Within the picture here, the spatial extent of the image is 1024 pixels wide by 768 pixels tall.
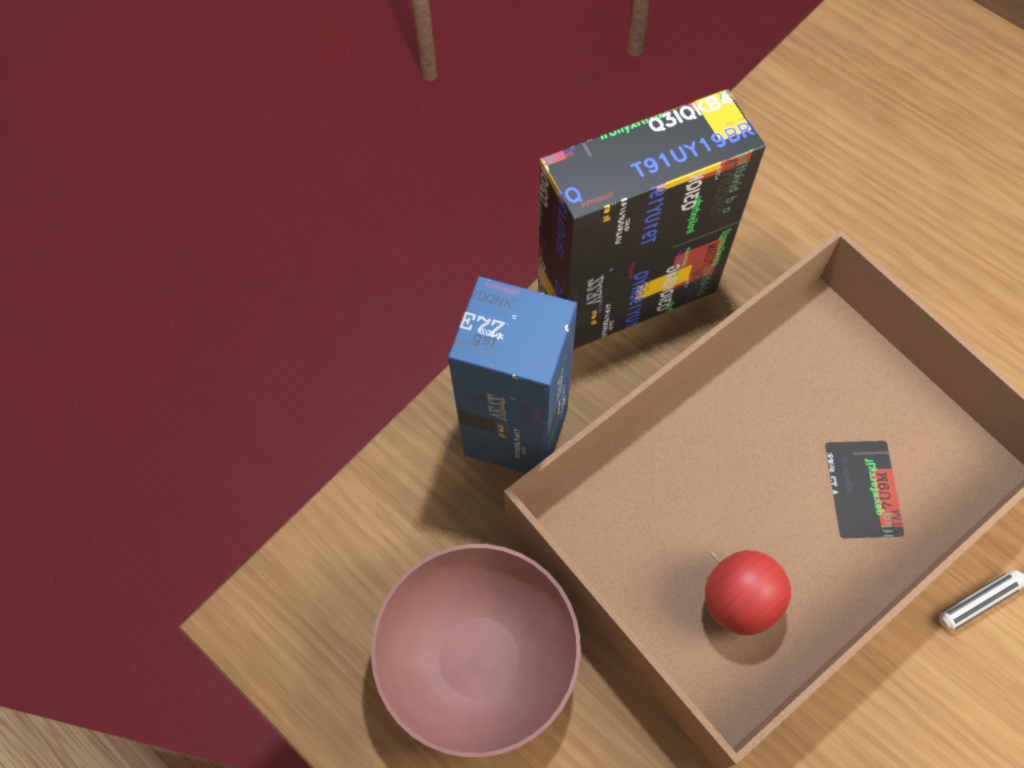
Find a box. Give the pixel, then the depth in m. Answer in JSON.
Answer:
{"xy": [645, 214], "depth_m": 0.770}

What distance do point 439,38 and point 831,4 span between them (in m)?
0.96

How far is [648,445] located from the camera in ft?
2.92

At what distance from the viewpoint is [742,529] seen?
85.9 centimetres

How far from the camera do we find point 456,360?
71.2 cm

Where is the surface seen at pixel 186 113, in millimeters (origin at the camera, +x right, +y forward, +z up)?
(-585, 1832, 486)

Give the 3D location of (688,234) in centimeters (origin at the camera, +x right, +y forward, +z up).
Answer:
(14.4, 82.9, 12.2)

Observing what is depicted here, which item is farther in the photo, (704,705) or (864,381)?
(864,381)

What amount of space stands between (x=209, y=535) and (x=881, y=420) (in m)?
1.00

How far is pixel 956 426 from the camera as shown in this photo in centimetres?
89.5

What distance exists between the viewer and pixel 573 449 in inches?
32.56

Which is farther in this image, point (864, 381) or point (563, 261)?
point (864, 381)

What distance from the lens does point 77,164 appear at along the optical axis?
179.0 cm

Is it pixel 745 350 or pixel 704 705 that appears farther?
pixel 745 350

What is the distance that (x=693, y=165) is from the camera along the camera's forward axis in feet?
2.46

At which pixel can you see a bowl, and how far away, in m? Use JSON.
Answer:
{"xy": [475, 650], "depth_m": 0.821}

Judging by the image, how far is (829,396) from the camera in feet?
2.98

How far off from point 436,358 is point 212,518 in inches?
16.50

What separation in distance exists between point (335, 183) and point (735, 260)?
3.204 feet
